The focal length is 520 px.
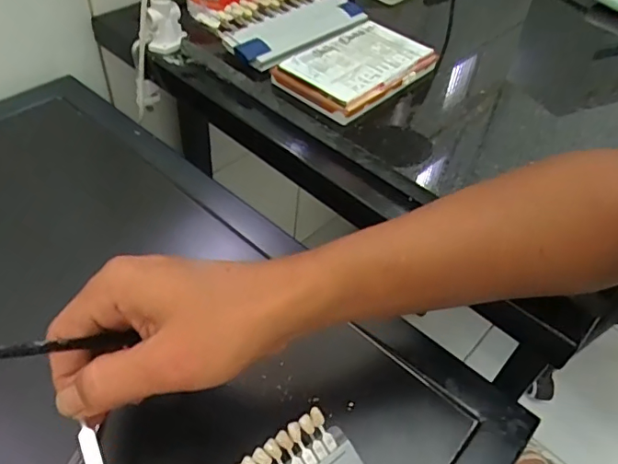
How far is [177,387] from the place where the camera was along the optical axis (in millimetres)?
247

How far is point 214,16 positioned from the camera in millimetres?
548

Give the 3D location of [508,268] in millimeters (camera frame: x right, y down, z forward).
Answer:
(121, 22, 316)

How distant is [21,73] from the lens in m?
0.628

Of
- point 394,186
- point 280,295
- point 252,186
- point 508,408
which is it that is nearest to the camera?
point 280,295

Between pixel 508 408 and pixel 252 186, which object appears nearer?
pixel 508 408

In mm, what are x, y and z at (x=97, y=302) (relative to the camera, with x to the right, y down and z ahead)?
(-109, 36, 266)

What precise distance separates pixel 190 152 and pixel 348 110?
453 mm

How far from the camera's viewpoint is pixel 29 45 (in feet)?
1.986

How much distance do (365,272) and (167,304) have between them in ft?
0.347

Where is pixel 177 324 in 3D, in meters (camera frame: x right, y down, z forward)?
(-0.063, 0.045, 0.251)

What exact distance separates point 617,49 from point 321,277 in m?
1.388

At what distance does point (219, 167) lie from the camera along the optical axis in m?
0.876

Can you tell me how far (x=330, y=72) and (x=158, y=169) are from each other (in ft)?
0.630

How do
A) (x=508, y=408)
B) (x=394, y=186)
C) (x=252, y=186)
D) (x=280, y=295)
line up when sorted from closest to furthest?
(x=280, y=295), (x=508, y=408), (x=394, y=186), (x=252, y=186)

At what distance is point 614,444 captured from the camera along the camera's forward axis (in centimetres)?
112.0

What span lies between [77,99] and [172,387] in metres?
0.442

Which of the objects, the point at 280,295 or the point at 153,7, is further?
the point at 153,7

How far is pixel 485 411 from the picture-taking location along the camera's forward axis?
371 mm

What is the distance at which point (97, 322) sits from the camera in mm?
269

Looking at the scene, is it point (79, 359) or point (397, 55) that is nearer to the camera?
point (79, 359)

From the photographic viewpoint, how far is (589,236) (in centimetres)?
31.5

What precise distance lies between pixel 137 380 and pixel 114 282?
0.171 feet
